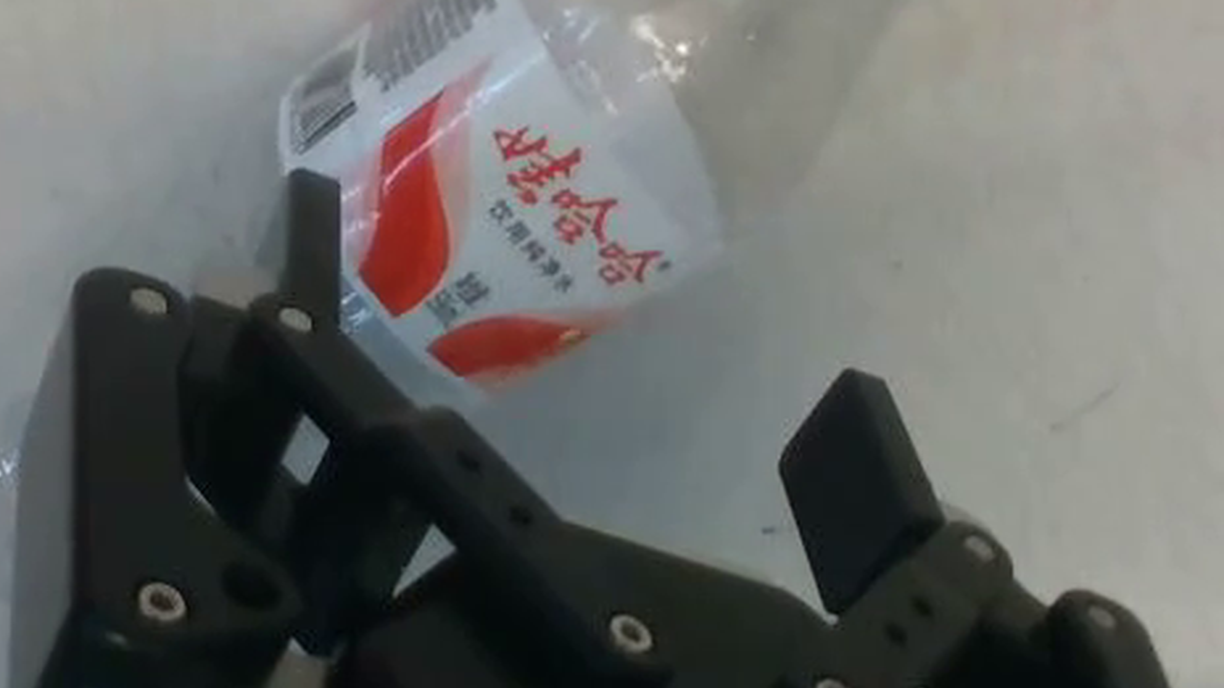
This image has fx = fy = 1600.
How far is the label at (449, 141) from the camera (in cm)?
27.2
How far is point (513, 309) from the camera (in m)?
0.266
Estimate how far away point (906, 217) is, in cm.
32.6
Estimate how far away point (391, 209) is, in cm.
25.7
